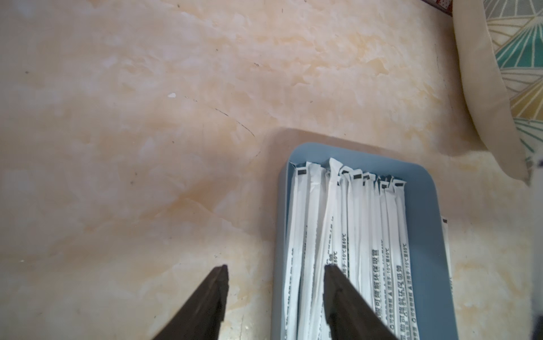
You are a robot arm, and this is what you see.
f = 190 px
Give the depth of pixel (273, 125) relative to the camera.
about 0.209 metres
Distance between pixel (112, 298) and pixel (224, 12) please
about 0.275 metres
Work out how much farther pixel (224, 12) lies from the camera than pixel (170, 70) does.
about 0.035 metres
